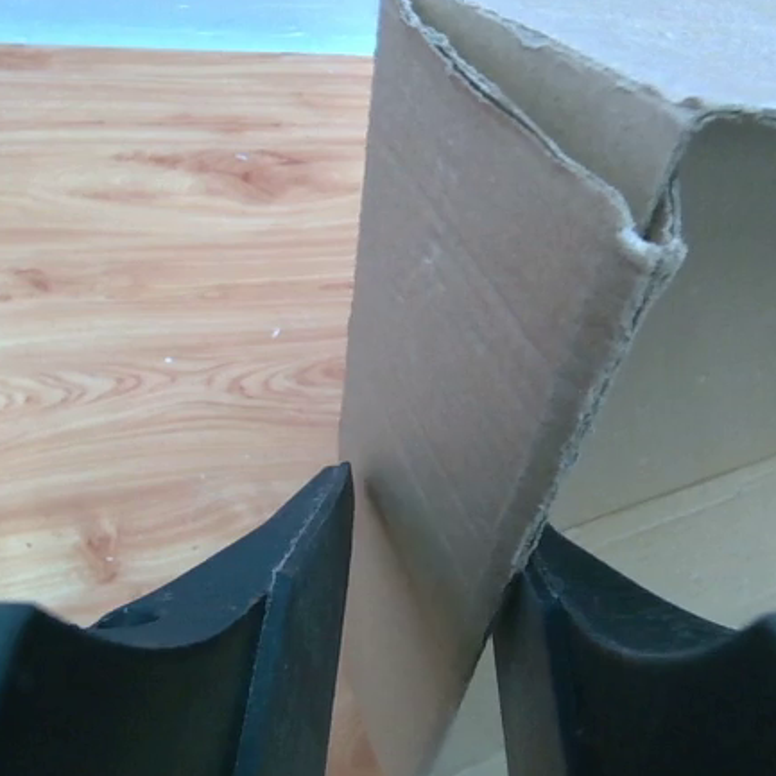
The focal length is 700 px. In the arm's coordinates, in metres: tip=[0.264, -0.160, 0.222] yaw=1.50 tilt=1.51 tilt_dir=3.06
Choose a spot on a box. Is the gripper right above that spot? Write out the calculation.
Box: at (497, 289)
Where the gripper would land: (414, 489)
Gap right in the picture ≈ -0.002 m
Gap up in the picture ≈ -0.009 m (measured in the arm's xy plane; from this camera angle, the point appears above the landing spot)
Picture right, in the arm's axes = (cos(yaw), sin(yaw)) = (cos(1.50), sin(1.50)) = (0.071, 0.997)
Picture up, in the arm's axes = (-sin(yaw), cos(yaw)) = (-0.997, 0.071)
Move = gap right × picture right + gap up × picture up = -0.002 × (0.071, 0.997) + (-0.009) × (-0.997, 0.071) = (0.009, -0.003) m
Target = tip + move = (0.264, -0.160) + (0.009, -0.003) = (0.273, -0.163) m
Distance to move = √(0.009² + (-0.003)²) = 0.009 m
Lined up (within 0.02 m)? 0.009 < 0.02, so yes
